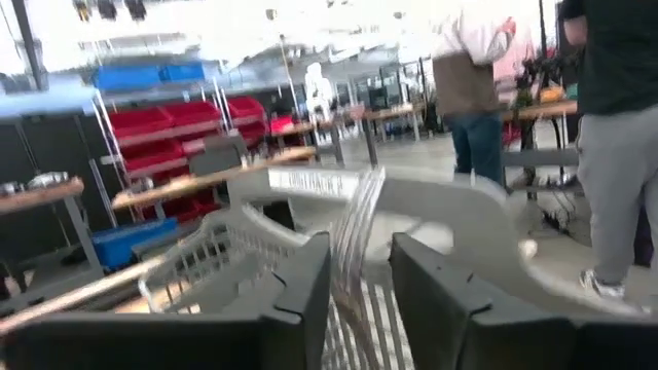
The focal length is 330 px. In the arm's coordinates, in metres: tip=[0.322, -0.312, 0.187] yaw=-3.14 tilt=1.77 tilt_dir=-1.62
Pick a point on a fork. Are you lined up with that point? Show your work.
Fork: at (354, 231)
Spot straight below the gripper: (363, 245)
Gap right in the picture ≈ -0.002 m
Gap up in the picture ≈ 0.006 m
Picture right, in the arm's axes = (cos(yaw), sin(yaw)) = (cos(-3.14), sin(-3.14)) = (-1.000, -0.002)
Picture up, in the arm's axes = (-sin(yaw), cos(yaw)) = (0.002, -1.000)
Move = gap right * picture right + gap up * picture up = -0.002 * (-1.000, -0.002) + 0.006 * (0.002, -1.000) = (0.002, -0.006) m
Goal = tip + move = (0.322, -0.312) + (0.002, -0.006) = (0.324, -0.318) m
Distance to move = sqrt(0.002^2 + (-0.006)^2) = 0.006 m
Lined up (within 0.02 m)? 0.006 < 0.02, so yes
